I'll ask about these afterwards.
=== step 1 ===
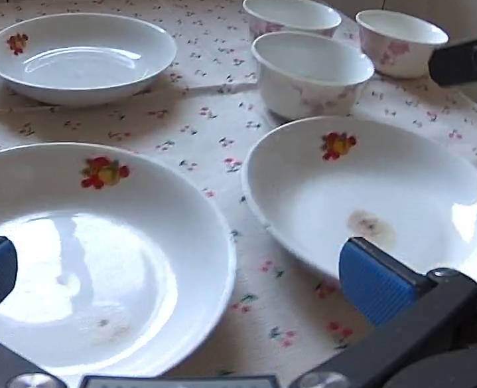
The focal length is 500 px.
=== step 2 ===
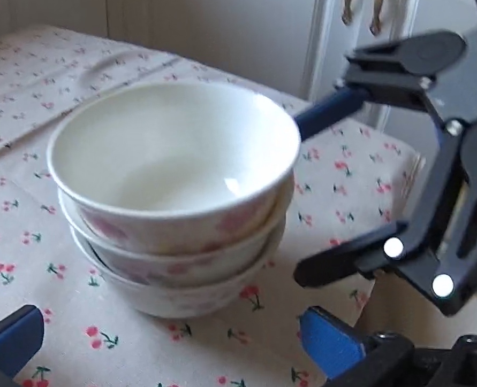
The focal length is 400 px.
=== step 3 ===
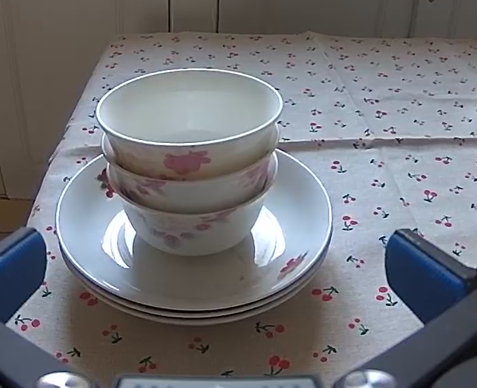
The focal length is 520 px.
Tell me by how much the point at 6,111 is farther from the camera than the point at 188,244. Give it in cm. 66.1
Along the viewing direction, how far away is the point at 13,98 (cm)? 96.5
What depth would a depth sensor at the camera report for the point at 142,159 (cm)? 27.8
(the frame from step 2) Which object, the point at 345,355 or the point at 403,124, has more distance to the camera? point at 403,124
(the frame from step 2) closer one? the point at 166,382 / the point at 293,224 point at 166,382
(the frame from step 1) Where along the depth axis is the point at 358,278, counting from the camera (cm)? 13.1
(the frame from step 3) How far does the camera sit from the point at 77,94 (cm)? 97.5
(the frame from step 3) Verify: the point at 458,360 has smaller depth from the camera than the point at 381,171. yes
